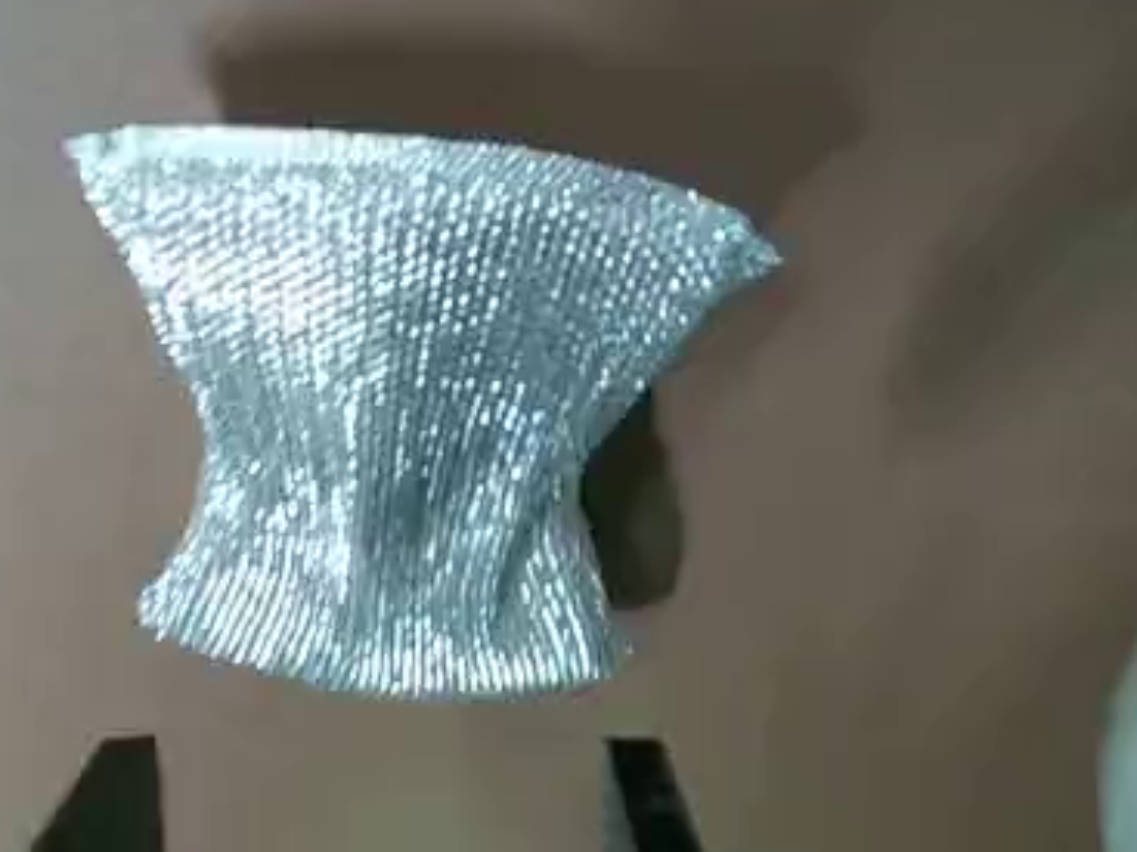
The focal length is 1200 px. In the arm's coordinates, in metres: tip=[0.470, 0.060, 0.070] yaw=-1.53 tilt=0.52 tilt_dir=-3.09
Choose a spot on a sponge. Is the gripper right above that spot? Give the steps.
Sponge: at (410, 410)
Spot straight below the gripper: (397, 634)
Gap right in the picture ≈ 0.002 m
Gap up in the picture ≈ 0.036 m
Picture right, in the arm's axes = (cos(yaw), sin(yaw)) = (cos(-1.53), sin(-1.53)) = (0.041, -0.999)
Picture up, in the arm's axes = (-sin(yaw), cos(yaw)) = (0.999, 0.041)
Move = gap right · picture right + gap up · picture up = 0.002 · (0.041, -0.999) + 0.036 · (0.999, 0.041) = (0.036, -0.001) m
Goal = tip + move = (0.470, 0.060) + (0.036, -0.001) = (0.506, 0.059) m
Distance to move = √(0.036² + (-0.001)²) = 0.036 m
Lined up (within 0.02 m)? 0.036 ≥ 0.02, so no
